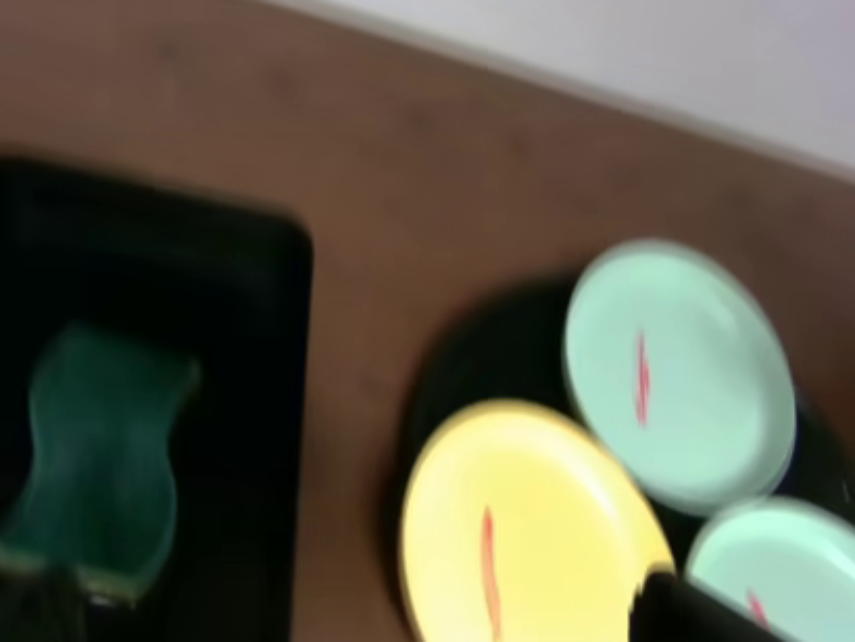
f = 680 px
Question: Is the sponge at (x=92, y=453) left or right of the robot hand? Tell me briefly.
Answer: Left, that's it.

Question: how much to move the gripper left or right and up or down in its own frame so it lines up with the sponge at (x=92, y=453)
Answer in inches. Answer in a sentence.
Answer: Shift 4.9 inches to the left and 4.1 inches down.

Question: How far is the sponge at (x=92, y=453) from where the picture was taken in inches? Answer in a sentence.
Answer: Its depth is about 12.3 inches.

